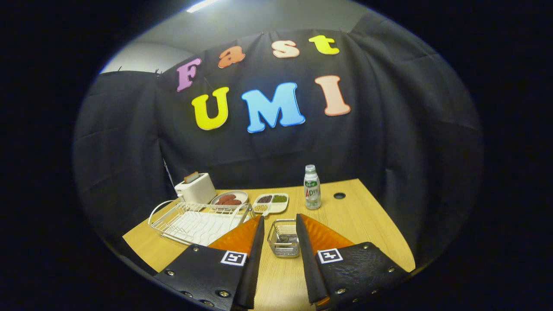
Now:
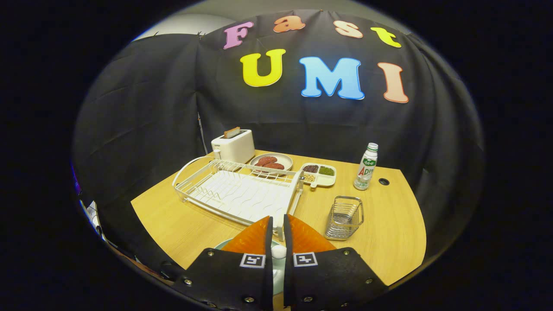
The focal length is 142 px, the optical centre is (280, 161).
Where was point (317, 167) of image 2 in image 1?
[271, 197]
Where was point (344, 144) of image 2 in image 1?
[296, 169]
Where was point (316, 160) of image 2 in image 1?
[270, 190]
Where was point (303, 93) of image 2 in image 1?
[249, 129]
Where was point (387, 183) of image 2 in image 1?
[343, 196]
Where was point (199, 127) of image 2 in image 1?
[167, 173]
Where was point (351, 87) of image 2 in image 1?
[291, 113]
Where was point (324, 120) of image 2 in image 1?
[271, 151]
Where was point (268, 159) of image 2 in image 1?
[227, 197]
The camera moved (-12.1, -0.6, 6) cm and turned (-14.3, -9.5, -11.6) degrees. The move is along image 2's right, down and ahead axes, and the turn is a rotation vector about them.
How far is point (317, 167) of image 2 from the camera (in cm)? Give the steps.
In image 1: (271, 197)
Lens distortion: too large to triangulate
Estimated depth ≈ 62.8 cm
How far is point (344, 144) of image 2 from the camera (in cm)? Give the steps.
In image 1: (296, 169)
Lens distortion: too large to triangulate
Estimated depth ≈ 74.4 cm
